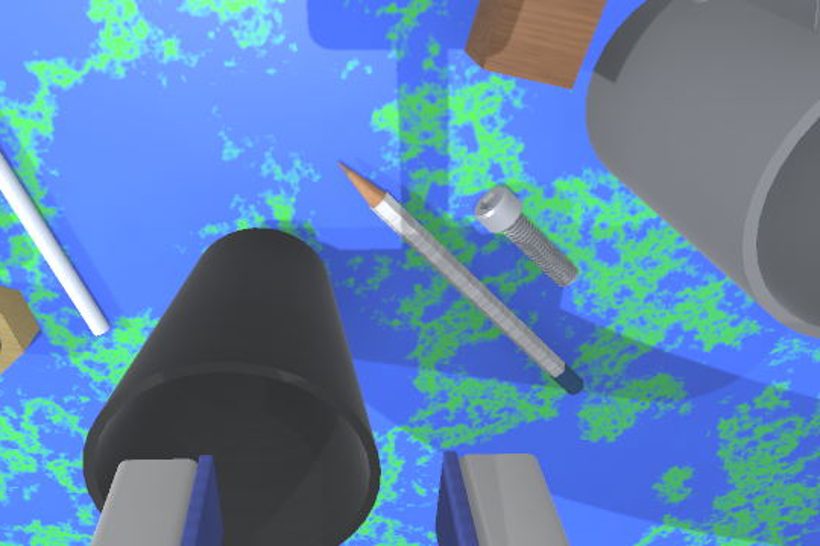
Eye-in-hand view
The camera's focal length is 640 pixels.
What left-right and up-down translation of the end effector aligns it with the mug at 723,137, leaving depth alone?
92 mm right, then 44 mm up
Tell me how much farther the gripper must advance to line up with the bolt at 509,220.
125 mm
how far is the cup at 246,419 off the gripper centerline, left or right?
29 mm left
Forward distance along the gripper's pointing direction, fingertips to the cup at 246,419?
96 mm
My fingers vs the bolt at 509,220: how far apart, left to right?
65 mm right
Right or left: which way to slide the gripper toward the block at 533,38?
right
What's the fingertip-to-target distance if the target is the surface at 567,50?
144 mm
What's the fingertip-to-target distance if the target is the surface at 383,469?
203 mm
